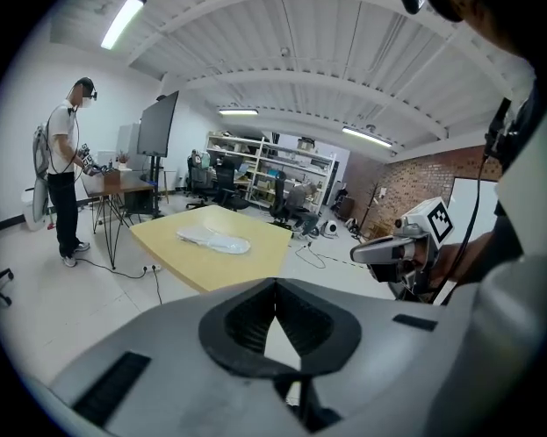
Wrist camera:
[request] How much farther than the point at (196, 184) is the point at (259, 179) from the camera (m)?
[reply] 1.40 m
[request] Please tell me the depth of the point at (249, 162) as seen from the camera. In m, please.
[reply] 3.58 m
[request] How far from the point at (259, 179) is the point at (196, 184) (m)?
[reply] 1.81 m
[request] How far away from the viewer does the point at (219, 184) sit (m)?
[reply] 2.11 m
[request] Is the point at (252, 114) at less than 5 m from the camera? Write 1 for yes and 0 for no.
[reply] 1
